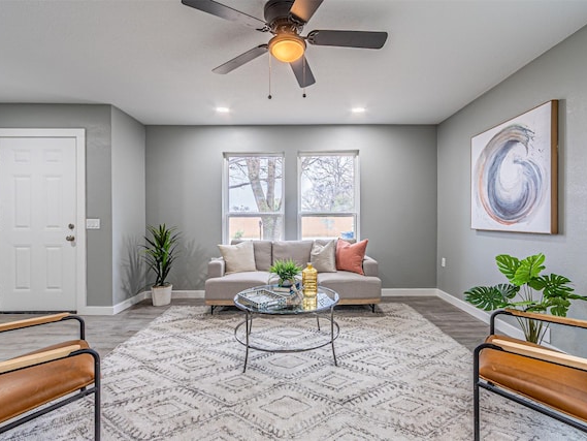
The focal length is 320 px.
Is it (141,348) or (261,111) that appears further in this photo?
(261,111)

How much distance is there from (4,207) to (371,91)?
182 inches

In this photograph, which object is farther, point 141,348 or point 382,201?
point 382,201

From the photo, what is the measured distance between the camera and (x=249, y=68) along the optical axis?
2994mm

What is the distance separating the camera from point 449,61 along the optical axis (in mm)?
2790

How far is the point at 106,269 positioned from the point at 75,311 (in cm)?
66

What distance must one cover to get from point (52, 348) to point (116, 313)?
2393 millimetres

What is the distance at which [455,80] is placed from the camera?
3169mm

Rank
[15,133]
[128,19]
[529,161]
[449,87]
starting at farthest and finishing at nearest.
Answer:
[15,133] → [449,87] → [529,161] → [128,19]

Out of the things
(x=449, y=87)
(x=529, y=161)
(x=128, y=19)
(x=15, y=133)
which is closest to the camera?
(x=128, y=19)

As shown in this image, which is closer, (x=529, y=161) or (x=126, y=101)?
(x=529, y=161)

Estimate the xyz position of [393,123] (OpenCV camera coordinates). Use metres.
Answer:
(1.49, -1.44, 4.68)

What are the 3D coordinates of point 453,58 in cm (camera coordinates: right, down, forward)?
(140, -141, 273)

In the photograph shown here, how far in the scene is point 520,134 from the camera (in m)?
2.88

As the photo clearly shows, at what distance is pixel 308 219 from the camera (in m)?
4.88

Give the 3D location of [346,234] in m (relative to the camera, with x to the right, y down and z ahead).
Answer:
(0.81, 0.22, 4.83)

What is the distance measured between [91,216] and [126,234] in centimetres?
48

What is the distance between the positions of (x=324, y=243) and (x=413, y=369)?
2.33m

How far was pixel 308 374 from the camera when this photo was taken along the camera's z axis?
7.78 feet

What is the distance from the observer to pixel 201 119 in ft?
14.9

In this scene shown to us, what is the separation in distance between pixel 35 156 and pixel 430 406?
194 inches

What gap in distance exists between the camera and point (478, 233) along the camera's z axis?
3651 millimetres

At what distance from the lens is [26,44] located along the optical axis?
2.61 metres
